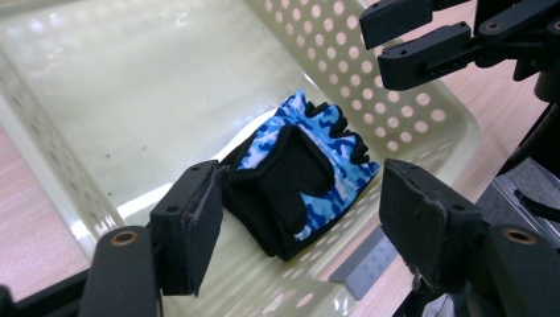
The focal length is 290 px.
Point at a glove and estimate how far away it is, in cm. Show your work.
Location: (301, 172)
Edge pixels: (255, 131), (338, 218)
Size in pixels = √((338 - 255)² + (218 - 131)²) = 120 px
Physical size ≈ 8.0 cm
Depth = focal length · physical size / size in pixels = 290 · 8.0 / 120 = 19.3 cm
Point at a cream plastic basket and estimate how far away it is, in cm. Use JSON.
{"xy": [139, 78], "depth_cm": 21.2}
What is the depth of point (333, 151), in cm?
21.8
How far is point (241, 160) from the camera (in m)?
0.17
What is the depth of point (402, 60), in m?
0.14
